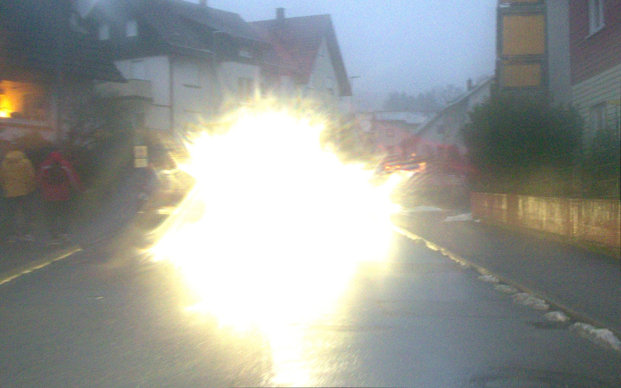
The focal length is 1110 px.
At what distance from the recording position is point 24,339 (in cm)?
970

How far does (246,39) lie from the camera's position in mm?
64743

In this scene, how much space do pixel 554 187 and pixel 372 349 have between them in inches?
607

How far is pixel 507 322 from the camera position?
37.2 ft

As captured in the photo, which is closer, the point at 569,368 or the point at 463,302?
the point at 569,368

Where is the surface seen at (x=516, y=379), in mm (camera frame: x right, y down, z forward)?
(1543, 1393, 8225)

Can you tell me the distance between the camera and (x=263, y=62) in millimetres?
66669

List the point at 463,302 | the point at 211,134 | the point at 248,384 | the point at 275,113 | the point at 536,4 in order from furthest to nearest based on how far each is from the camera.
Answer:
the point at 275,113
the point at 211,134
the point at 536,4
the point at 463,302
the point at 248,384

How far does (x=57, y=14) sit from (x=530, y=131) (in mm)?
17295

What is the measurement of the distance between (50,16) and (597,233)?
21.2 m

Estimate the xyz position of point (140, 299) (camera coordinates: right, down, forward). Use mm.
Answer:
(-1940, 1253, 12806)

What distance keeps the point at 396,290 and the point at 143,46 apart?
2029 inches

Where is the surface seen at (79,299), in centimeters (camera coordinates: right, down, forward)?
(-261, 124, 1263)

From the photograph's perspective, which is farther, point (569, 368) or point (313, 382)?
point (569, 368)

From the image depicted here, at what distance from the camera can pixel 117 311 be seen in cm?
1142

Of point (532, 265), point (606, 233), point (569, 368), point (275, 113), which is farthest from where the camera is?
point (275, 113)

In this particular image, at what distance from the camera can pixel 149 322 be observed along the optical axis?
10.8 meters

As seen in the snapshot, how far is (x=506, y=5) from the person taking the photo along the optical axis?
120 ft

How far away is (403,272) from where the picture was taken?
16476 mm

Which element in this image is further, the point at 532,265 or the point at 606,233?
the point at 606,233

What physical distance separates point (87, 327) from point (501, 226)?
16726 mm

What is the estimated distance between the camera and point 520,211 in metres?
24.5

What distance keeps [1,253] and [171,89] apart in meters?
45.7
